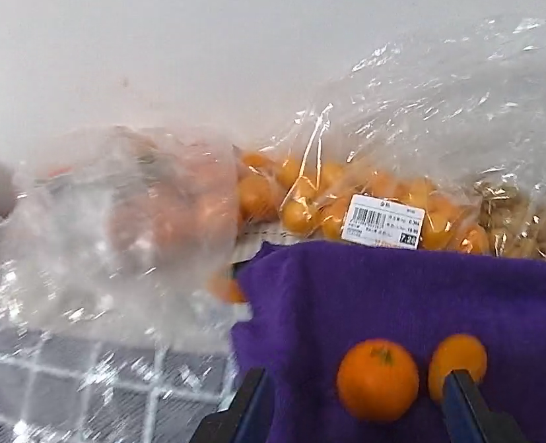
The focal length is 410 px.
How far into the scene is point (531, 411), counting from the camera?
[A] 340 millimetres
[B] 188 millimetres
[C] 104 millimetres
B
How far away from the viewer does point (101, 438) sit?
[A] 74 millimetres
[B] 191 millimetres
[C] 119 millimetres
B
Which is the more distant of point (431, 172) and point (418, 391)?
[A] point (431, 172)
[B] point (418, 391)
A
